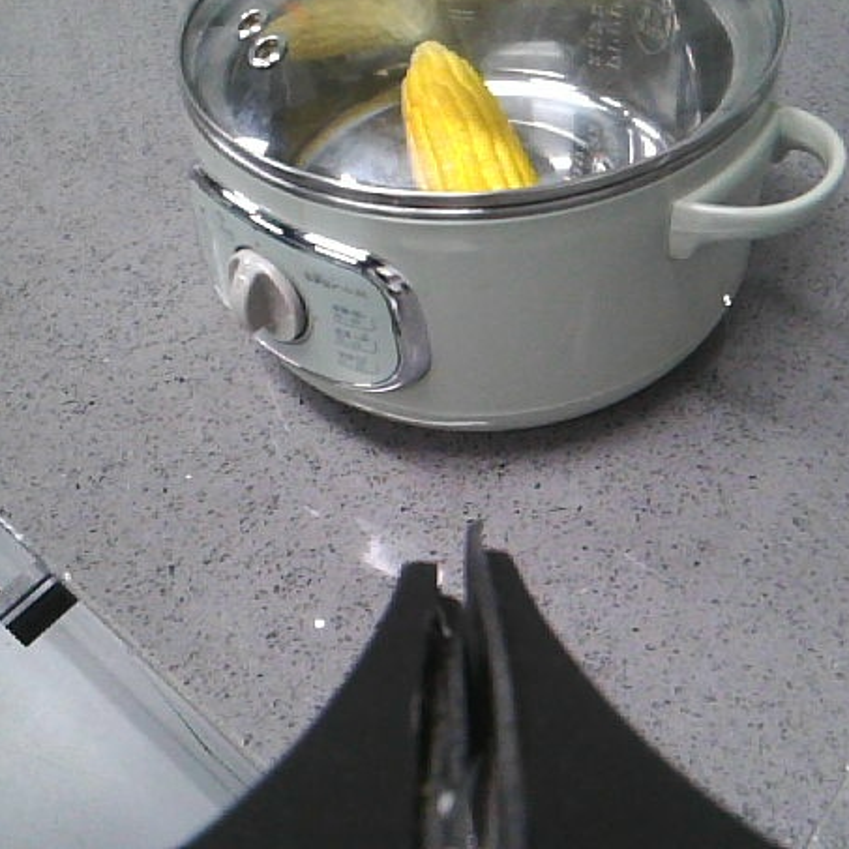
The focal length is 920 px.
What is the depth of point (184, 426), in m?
0.42
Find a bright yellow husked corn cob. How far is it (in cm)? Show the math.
Position in the image: (461, 141)
Endpoints: (406, 124), (503, 110)
Size in the image = sqrt((503 - 406)^2 + (124 - 110)^2) = 98 px
Actual size ≈ 4.4 cm
Depth = focal length * actual size / size in the image = 920 * 4.4 / 98 = 41.3 cm
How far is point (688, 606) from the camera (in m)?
0.35
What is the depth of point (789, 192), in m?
0.50
